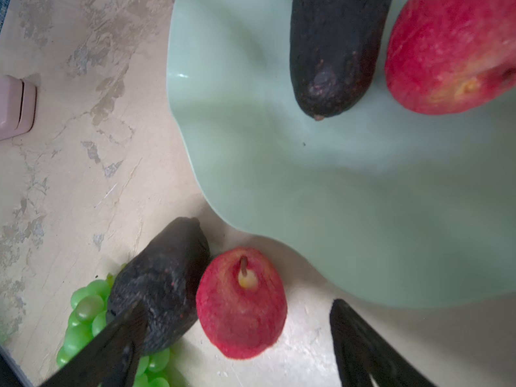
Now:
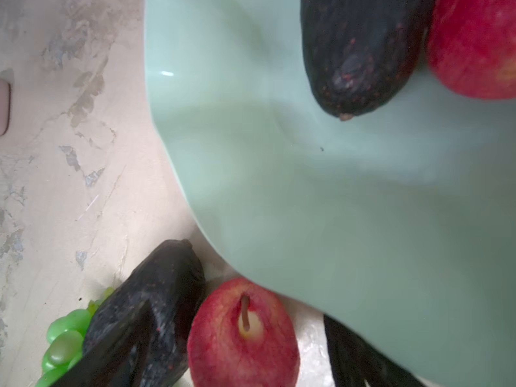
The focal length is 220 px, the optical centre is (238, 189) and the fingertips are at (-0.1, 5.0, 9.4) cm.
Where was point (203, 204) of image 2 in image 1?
[212, 177]
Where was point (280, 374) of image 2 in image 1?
[270, 313]
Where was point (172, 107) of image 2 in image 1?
[188, 99]
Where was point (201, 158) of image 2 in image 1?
[210, 142]
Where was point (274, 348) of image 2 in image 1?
[266, 295]
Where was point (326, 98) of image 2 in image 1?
[303, 102]
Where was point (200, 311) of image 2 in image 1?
[207, 269]
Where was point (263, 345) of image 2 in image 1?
[257, 292]
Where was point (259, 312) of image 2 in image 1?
[254, 270]
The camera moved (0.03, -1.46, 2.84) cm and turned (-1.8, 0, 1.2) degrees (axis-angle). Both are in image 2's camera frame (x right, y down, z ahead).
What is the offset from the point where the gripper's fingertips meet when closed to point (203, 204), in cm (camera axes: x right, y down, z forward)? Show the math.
Match in image 1: (212, 177)
Lens distortion: small
With the camera's turn undone = (212, 177) rotated by (1.8, 0, -1.2) degrees = (212, 171)
Parallax in y = 171 - 204 = -33 px
Pixels from centre = 171 - 189 = -18 px
Depth = (focal length × move down - pixels from centre × move ahead) / parallax = (220 × (-1.46) - (-18) × 2.84) / (-33) = (-321.2 - (-51.12)) / (-33) = -270.08 / (-33) = 8.2 cm
Right of the camera = (x - centre x) × depth / focal length = (203 - 238) × 8.2 / 220 = -1.3 cm
Down from the camera = (y - centre y) × depth / focal length = (204 - 189) × 8.2 / 220 = 0.6 cm
From the fingertips = (right, down, depth) - fingertips = (-1.3, 0.6, 8.2) - (-0.1, 5.0, 9.4) = (-1.2, -4.4, -1.2) cm
Between the fingers? no
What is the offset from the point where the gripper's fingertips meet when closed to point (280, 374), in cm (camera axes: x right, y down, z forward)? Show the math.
Match in image 1: (270, 313)
Lens distortion: small
With the camera's turn undone = (270, 313) rotated by (1.8, 0, -1.2) degrees = (272, 303)
Parallax in y = 303 - 374 = -71 px
Pixels from centre = 303 - 189 = 114 px
Depth = (focal length × move down - pixels from centre × move ahead) / parallax = (220 × (-1.46) - 114 × 2.84) / (-71) = (-321.2 - 323.76) / (-71) = -644.96 / (-71) = 9.1 cm
Right of the camera ≈ 1.8 cm
Down from the camera ≈ 7.2 cm
From the fingertips = (right, down, depth) - fingertips = (1.8, 7.2, 9.1) - (-0.1, 5.0, 9.4) = (1.9, 2.2, -0.3) cm
Between the fingers? maybe
